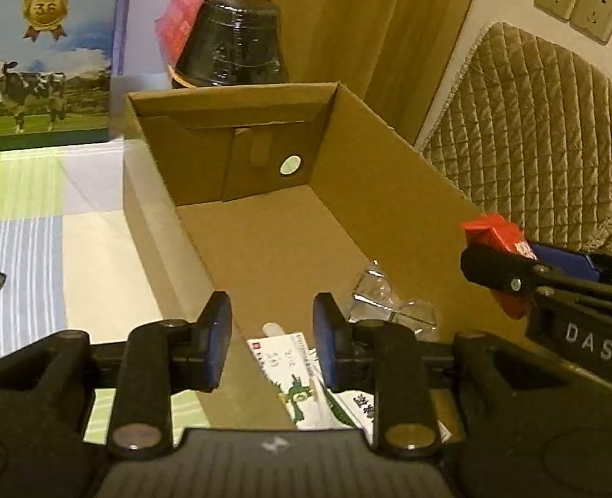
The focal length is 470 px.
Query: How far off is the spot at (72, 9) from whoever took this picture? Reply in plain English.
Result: Roughly 14.1 in from the viewpoint.
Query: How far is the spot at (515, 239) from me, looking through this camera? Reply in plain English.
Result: The spot at (515, 239) sits about 8.4 in away.
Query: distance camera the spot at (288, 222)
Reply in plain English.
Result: It's 18.7 in away.
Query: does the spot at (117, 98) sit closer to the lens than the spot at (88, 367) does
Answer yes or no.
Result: No.
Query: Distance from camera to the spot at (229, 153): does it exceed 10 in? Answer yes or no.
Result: Yes.
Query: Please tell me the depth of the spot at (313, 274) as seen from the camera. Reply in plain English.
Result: About 17.1 in.
